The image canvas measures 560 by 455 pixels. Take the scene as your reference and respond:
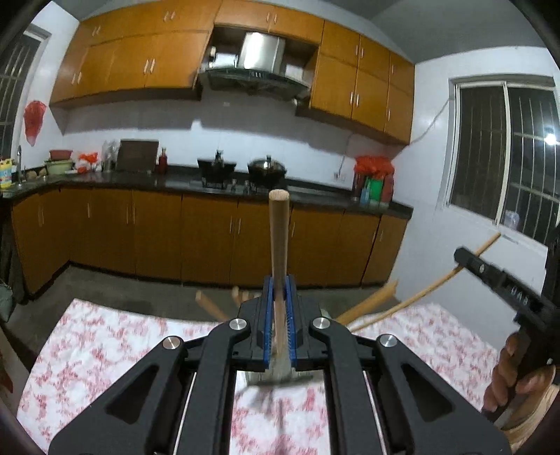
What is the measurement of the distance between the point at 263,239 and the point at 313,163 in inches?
37.80

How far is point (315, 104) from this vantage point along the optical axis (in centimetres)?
148.0

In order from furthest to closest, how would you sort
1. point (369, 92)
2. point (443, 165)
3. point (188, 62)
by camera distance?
point (369, 92)
point (443, 165)
point (188, 62)

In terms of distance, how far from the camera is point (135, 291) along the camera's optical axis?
129.0 centimetres

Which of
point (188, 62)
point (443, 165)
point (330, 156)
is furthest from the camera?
point (330, 156)

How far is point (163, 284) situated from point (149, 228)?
1.524 ft

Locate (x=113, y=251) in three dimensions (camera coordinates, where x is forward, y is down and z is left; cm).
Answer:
(127.5, 18.5, 125.1)

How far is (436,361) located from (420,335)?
118 millimetres

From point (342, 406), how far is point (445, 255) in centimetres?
186.2

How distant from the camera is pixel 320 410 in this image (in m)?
0.27

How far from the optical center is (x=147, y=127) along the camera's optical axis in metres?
1.53

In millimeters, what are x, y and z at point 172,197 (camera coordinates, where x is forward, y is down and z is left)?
(1275, -196, 696)

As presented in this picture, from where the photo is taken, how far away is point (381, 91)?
1537 millimetres

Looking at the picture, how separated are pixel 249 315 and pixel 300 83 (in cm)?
165.9

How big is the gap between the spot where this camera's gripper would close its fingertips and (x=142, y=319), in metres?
0.44

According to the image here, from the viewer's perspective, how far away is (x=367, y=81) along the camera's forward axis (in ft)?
4.87

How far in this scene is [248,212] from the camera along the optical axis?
1.43m

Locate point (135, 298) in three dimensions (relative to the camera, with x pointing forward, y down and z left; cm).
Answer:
(122.7, 50.1, 101.7)

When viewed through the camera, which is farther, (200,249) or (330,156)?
(330,156)

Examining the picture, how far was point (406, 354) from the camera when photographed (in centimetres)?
5.8

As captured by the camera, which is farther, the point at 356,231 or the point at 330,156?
the point at 330,156

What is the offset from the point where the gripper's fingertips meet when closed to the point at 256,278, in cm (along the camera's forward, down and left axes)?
(148.1, 35.1, 17.8)

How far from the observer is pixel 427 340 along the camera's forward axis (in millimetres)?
464

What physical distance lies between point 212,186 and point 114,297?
1.09 meters

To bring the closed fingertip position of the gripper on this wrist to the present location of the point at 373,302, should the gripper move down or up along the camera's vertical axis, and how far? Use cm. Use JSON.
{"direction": "down", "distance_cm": 6.9}

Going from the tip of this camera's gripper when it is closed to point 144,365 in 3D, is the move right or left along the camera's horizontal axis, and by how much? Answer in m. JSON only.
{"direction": "left", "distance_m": 0.045}

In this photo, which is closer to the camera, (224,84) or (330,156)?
(224,84)
